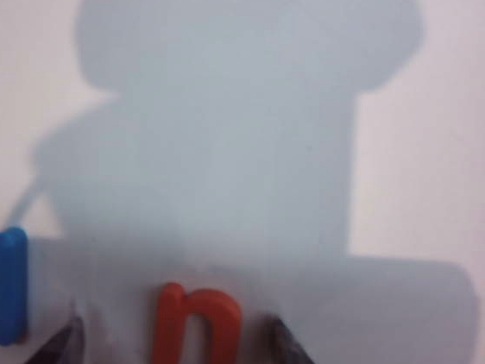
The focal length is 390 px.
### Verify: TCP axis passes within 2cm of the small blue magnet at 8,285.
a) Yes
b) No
b) No

